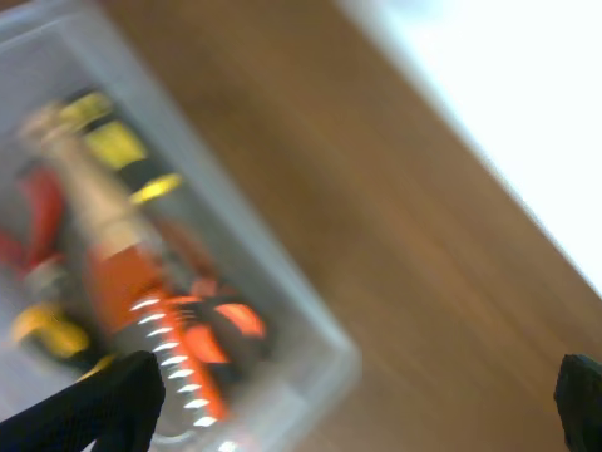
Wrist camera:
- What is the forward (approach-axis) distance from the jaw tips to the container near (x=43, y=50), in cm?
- About 23.4 centimeters.
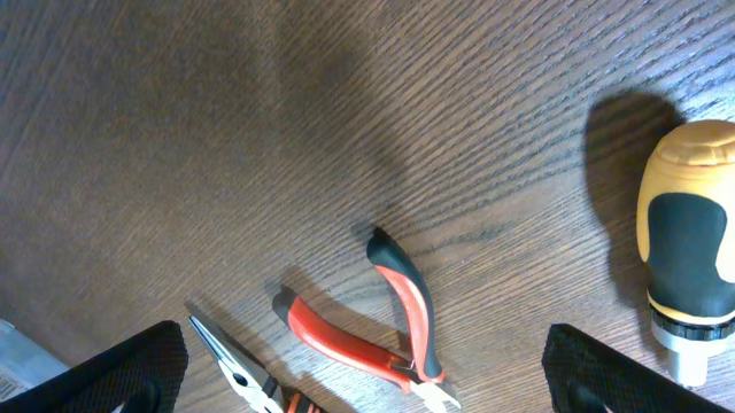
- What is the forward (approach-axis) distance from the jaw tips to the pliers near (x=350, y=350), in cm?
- About 6.7 centimeters.
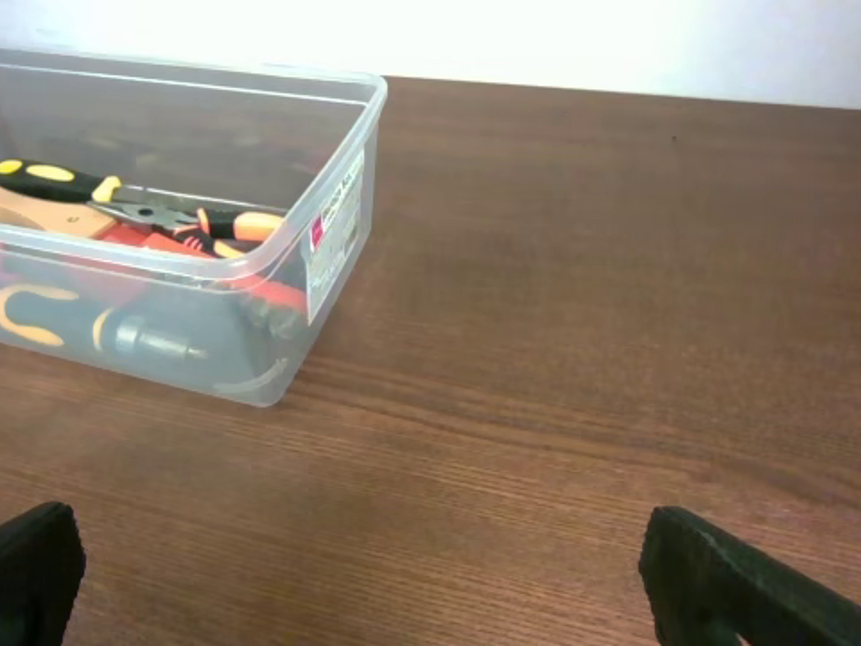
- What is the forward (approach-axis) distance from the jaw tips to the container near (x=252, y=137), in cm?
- About 32.2 centimeters.
